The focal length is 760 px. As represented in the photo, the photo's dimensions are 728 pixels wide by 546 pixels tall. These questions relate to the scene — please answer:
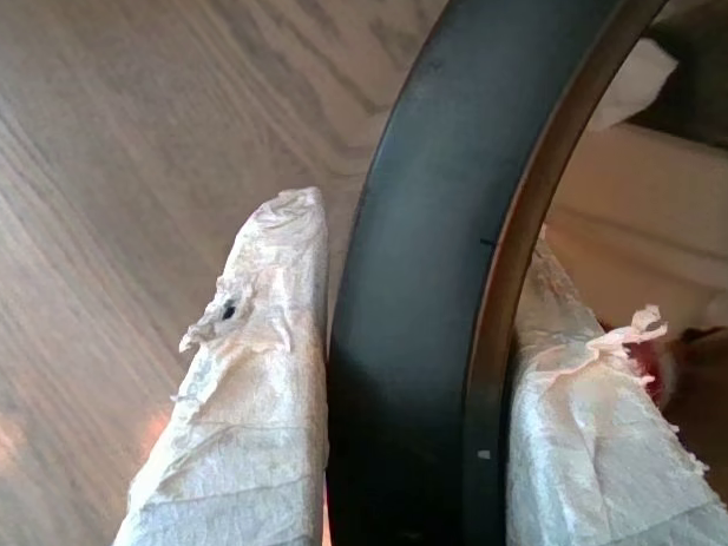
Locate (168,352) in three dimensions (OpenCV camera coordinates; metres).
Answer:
(-0.134, 0.053, 0.510)

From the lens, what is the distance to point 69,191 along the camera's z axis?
0.51 m

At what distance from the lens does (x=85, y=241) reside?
51.2cm

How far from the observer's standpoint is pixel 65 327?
0.52 meters

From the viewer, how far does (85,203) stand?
1.673 feet

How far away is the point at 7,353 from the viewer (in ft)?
1.72

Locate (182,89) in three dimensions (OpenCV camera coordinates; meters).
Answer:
(-0.122, -0.122, 0.498)

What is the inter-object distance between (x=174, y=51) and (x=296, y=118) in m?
0.09

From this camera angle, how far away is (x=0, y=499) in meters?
0.53

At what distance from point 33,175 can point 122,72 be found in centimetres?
9.4

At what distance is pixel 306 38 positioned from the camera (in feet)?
1.60

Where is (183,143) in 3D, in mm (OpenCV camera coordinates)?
(-121, -87, 501)

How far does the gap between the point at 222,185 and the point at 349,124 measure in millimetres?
94

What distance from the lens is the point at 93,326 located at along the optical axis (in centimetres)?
51.6

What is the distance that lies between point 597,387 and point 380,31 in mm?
427

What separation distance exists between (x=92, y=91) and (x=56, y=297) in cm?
14.4

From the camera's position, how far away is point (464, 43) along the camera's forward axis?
0.10 m

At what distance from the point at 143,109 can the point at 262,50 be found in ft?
0.29
